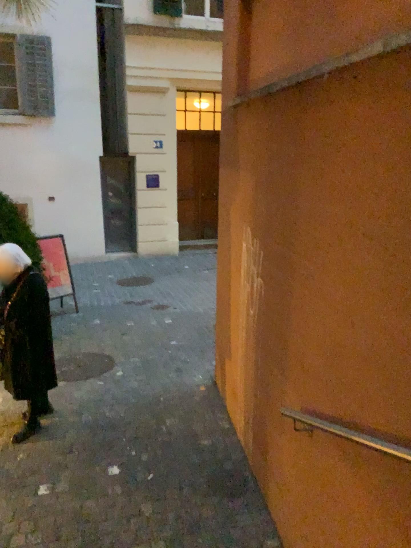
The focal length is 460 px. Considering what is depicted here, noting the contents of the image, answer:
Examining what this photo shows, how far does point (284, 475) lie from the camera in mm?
2494

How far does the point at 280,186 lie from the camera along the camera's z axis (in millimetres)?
2410

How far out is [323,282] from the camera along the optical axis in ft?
6.40

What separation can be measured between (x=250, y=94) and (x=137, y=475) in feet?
8.66

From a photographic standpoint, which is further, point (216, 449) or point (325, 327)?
point (216, 449)

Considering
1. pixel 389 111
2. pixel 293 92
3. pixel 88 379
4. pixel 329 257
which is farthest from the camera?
pixel 88 379

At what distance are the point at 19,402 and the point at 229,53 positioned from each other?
132 inches

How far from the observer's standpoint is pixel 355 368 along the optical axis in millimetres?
1693

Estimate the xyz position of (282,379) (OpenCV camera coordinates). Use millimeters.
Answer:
(422, 601, 2471)

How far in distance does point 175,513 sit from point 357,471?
1.53 metres

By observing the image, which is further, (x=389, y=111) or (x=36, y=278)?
(x=36, y=278)

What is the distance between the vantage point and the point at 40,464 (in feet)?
10.6

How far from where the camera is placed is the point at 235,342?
11.5 ft

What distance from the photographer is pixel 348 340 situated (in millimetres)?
1741

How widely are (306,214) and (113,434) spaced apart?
8.00 ft

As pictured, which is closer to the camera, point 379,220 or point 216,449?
point 379,220

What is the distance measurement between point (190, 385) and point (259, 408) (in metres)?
1.48

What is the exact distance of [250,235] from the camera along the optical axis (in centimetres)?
298

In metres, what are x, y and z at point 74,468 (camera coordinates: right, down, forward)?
(-0.91, 1.40, 3.18)

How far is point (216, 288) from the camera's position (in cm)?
403

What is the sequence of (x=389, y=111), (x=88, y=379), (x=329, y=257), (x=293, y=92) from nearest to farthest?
(x=389, y=111)
(x=329, y=257)
(x=293, y=92)
(x=88, y=379)

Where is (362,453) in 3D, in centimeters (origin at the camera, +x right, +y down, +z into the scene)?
(57, 68, 166)

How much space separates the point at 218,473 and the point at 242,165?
2142 mm
